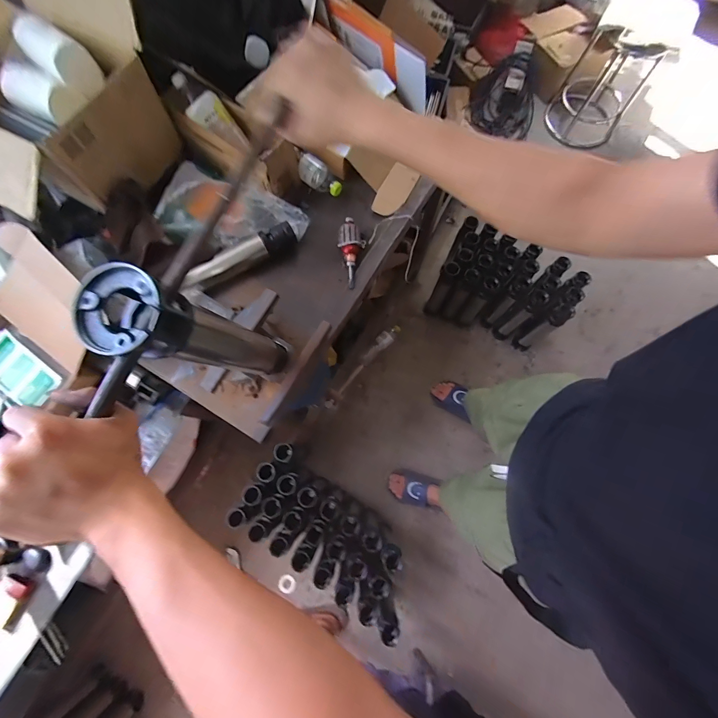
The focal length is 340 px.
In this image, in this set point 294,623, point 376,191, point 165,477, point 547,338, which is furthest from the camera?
point 547,338

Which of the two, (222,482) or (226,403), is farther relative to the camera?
(222,482)

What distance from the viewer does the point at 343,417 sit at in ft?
4.61

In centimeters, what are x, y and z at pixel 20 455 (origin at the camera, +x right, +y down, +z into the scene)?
(-23.5, 6.7, 23.3)

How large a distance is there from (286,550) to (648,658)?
0.96 m

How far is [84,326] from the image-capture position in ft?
0.91

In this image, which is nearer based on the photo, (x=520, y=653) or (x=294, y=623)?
(x=294, y=623)

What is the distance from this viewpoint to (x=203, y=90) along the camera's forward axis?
0.77 meters

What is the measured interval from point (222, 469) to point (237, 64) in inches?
50.27

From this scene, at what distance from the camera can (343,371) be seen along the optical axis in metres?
1.44

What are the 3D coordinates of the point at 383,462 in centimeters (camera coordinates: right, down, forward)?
(10.1, 42.4, 138.1)

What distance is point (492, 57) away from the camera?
1987mm

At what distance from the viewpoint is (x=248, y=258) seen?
2.577 feet

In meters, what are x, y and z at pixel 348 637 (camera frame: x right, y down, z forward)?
(-0.039, 0.989, 1.194)

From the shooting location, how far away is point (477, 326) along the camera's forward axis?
5.211 ft

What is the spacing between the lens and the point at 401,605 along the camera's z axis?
1.23 metres

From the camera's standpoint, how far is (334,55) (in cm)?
32.8

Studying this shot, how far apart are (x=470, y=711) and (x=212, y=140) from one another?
1567 mm

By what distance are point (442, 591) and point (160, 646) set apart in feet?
4.30

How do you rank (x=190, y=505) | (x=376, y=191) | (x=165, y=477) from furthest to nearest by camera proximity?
(x=190, y=505), (x=165, y=477), (x=376, y=191)

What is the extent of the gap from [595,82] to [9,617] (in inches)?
129.50

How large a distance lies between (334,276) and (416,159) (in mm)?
497

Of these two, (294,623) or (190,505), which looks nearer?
(294,623)
